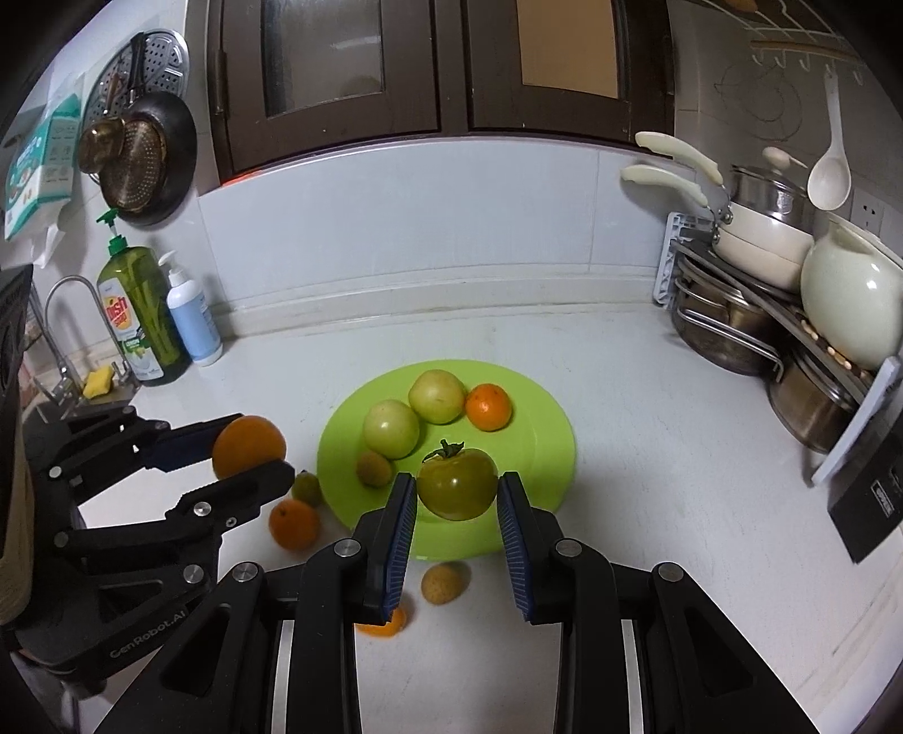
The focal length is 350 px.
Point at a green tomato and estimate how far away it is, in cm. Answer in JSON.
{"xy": [456, 480], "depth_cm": 11.3}
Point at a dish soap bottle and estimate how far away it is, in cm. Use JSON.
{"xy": [186, 301], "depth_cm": 36.6}
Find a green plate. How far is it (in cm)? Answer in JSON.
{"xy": [534, 447], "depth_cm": 28.5}
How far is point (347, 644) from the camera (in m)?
0.051
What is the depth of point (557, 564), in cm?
7.2
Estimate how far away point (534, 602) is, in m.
0.064
